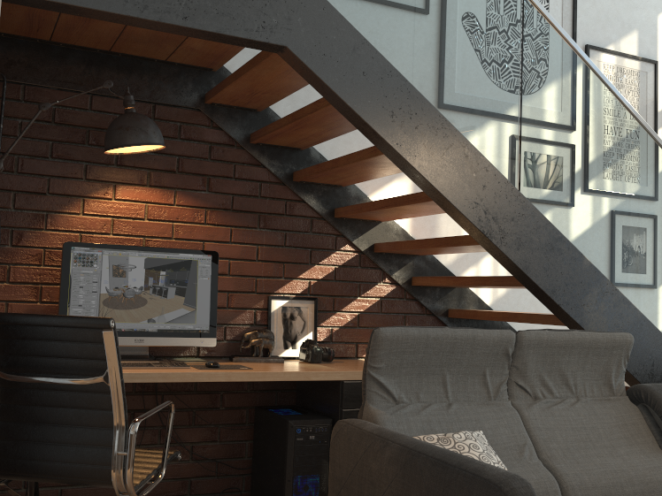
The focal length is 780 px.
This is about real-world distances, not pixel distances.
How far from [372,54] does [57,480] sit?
190cm

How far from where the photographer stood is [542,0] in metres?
4.95

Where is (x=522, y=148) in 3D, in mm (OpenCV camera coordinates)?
(841, -435, 3402)

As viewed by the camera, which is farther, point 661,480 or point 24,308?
point 24,308

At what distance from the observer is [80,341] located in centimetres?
259

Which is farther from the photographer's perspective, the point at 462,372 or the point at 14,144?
the point at 14,144

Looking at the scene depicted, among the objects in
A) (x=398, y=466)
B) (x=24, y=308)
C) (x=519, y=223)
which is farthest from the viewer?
(x=24, y=308)

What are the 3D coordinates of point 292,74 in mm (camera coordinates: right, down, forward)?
(-167, -753, 3390)

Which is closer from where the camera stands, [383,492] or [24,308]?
[383,492]

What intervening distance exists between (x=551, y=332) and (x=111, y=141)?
6.71 feet

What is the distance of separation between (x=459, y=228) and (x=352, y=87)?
5.99ft

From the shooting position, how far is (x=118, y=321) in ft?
11.9

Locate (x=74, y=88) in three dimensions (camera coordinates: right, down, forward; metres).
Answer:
(-1.21, -0.75, 3.73)

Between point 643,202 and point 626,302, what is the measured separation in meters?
0.51

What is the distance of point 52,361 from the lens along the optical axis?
262 centimetres

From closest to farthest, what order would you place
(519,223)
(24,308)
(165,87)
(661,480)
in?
(661,480) < (519,223) < (24,308) < (165,87)

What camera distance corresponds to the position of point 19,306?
361cm

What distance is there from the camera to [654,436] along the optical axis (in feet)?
10.7

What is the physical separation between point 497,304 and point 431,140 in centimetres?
186

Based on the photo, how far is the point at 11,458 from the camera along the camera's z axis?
8.76 ft

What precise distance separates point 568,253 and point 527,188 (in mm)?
343

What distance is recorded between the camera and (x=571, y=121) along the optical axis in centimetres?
353

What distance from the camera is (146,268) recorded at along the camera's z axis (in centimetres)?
370
